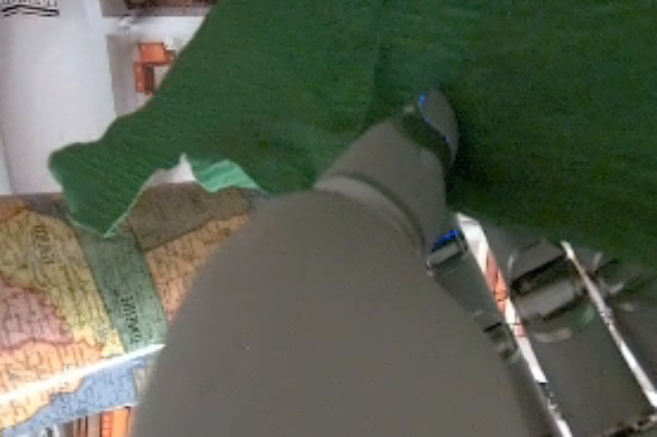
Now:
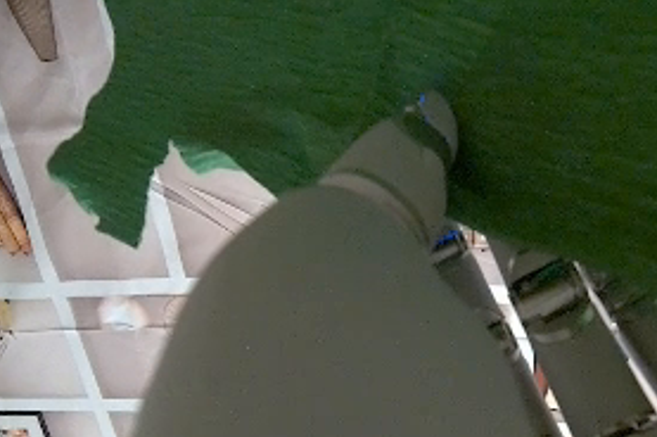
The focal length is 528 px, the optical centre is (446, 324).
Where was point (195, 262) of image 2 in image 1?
hidden
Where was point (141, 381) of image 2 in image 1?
hidden
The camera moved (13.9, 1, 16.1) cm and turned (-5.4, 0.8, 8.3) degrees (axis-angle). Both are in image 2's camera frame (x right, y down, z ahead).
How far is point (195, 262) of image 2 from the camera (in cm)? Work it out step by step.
Same point in image 1: hidden, so can't triangulate
Depth by eye: about 54.0 cm
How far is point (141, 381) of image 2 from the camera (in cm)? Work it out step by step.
Same point in image 1: hidden, so can't triangulate
Depth by eye: about 61.6 cm
